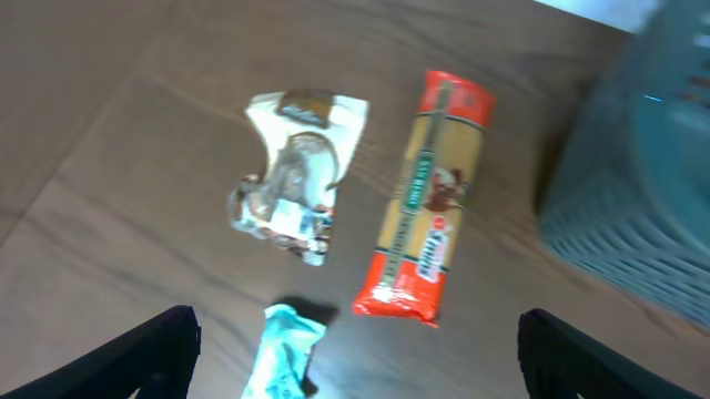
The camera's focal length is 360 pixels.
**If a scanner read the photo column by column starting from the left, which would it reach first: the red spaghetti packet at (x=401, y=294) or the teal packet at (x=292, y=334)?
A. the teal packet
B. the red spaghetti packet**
A. the teal packet

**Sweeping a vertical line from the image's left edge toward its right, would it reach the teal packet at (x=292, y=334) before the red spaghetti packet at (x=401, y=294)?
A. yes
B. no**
A. yes

